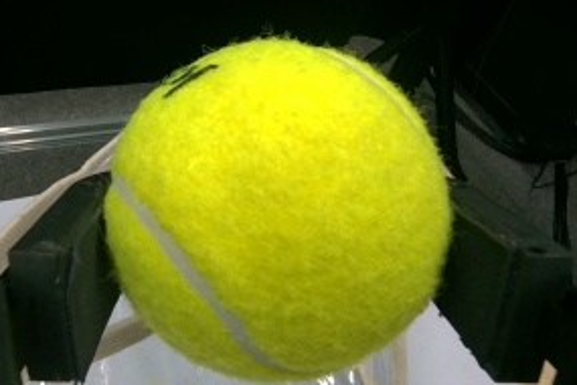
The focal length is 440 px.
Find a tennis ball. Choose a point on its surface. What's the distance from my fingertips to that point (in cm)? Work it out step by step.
Where the fingertips would meet: pixel (264, 199), depth ~ 11.2 cm
Tennis ball: pixel (276, 209), depth ~ 6.5 cm
Ahead = object depth - fingertip depth = 6.5 - 11.2 = -4.7 cm
Right of the fingertips ~ -0.2 cm
Down from the fingertips ~ -0.1 cm
Total distance = sqrt(ahead**2 + right**2 + down**2) = sqrt((-4.7)**2 + (-0.2)**2 + (-0.1)**2) = 4.7 cm
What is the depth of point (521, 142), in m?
1.449
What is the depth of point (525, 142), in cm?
143.8
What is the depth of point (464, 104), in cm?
157.2
